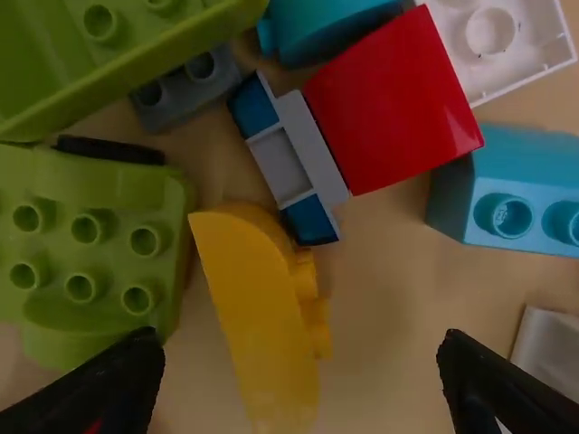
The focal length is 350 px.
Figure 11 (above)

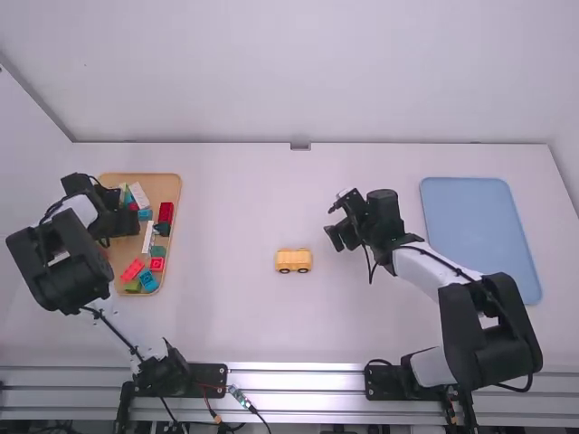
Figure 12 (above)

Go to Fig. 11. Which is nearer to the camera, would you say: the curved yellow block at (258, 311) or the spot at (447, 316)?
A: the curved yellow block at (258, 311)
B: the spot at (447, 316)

A

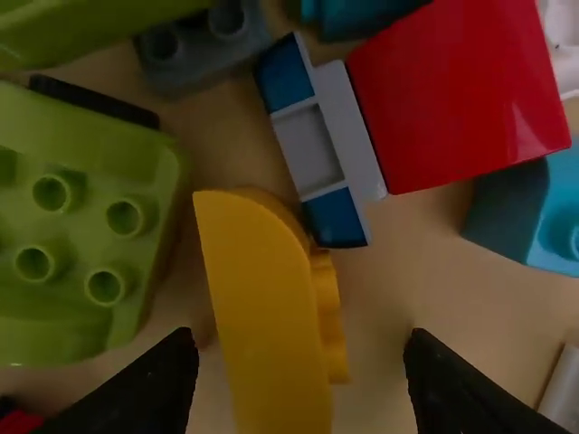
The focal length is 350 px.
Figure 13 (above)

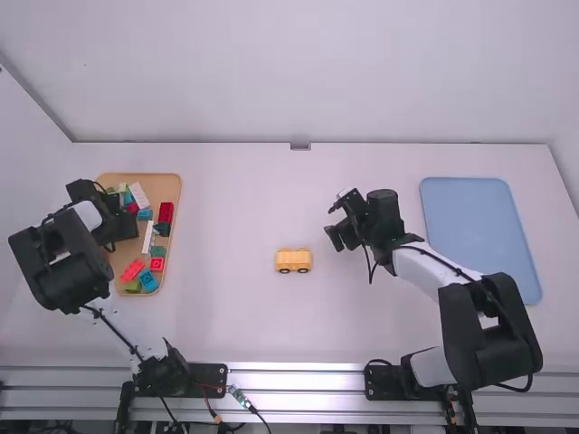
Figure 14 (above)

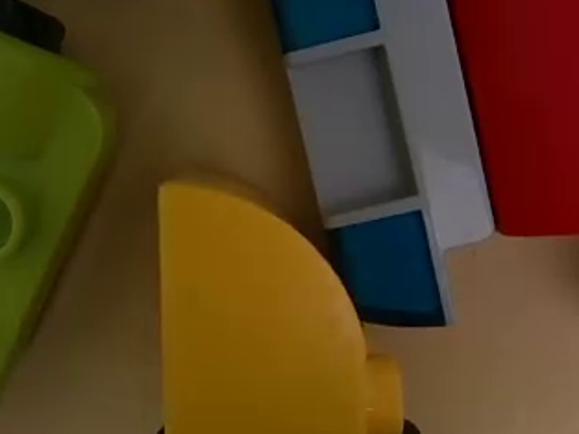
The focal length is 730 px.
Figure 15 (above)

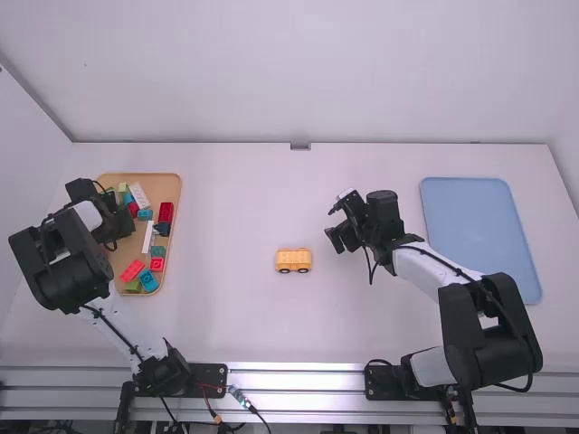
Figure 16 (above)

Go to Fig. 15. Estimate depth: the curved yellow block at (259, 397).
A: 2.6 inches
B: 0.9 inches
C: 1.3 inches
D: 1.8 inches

A

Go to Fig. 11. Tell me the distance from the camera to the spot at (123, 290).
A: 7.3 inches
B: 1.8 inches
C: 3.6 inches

C

